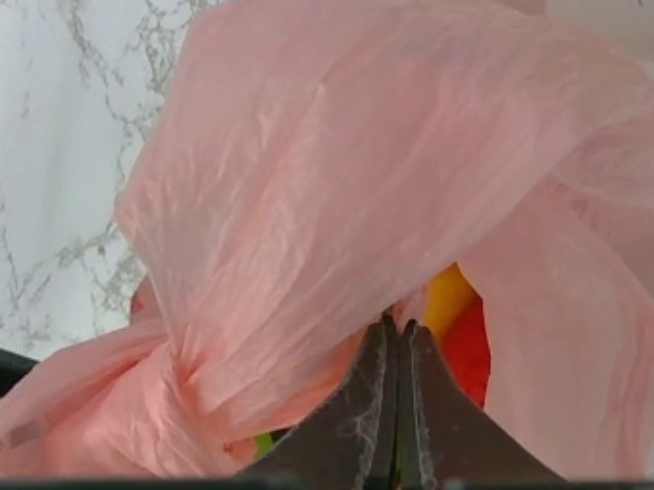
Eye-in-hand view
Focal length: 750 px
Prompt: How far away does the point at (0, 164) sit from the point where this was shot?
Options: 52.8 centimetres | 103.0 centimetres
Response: 52.8 centimetres

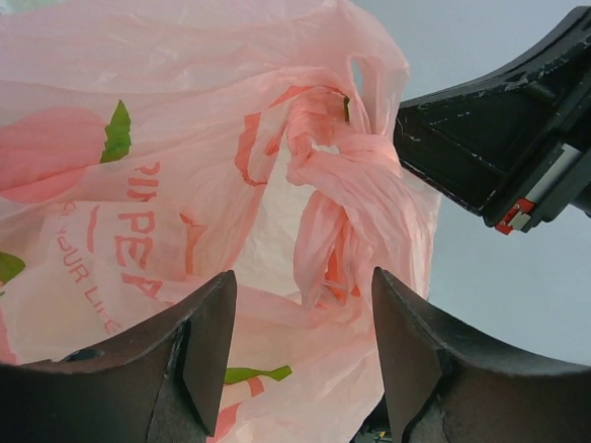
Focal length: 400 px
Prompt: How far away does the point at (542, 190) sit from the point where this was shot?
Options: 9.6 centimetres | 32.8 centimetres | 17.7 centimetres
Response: 17.7 centimetres

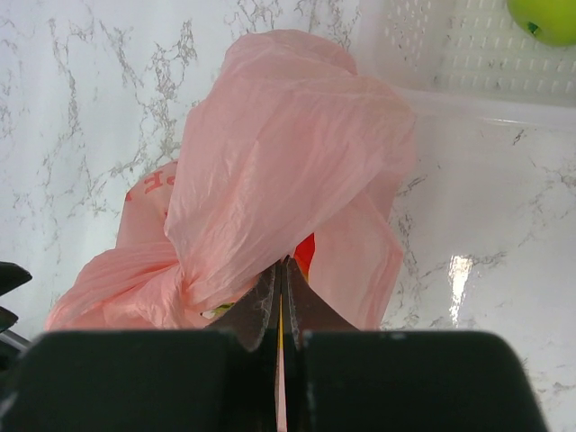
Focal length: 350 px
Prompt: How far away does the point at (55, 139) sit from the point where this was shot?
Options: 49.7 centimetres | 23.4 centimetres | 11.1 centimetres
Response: 49.7 centimetres

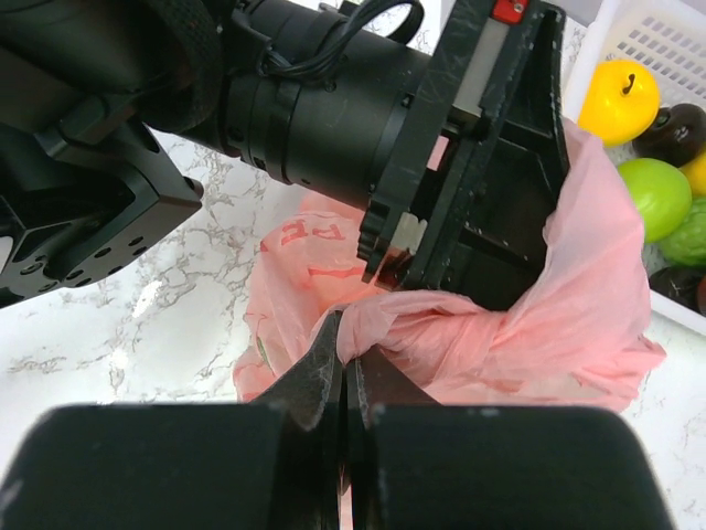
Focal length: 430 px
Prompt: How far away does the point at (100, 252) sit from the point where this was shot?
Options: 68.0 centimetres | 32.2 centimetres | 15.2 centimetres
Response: 15.2 centimetres

